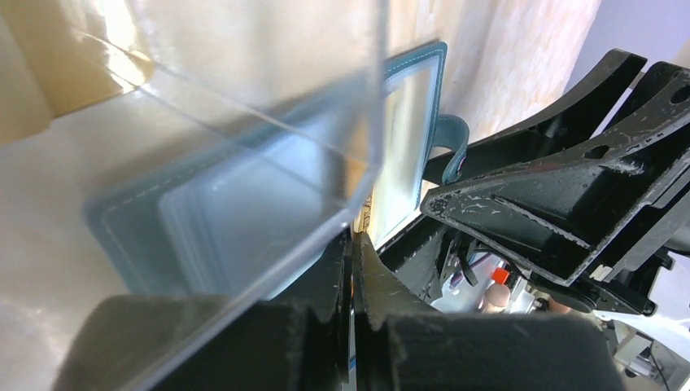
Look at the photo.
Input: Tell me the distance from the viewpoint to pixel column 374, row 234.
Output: 208 millimetres
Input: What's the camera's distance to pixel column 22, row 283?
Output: 75 millimetres
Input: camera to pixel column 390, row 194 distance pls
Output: 199 millimetres
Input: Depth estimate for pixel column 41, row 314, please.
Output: 80 millimetres
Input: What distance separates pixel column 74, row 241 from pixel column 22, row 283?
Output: 12 millimetres
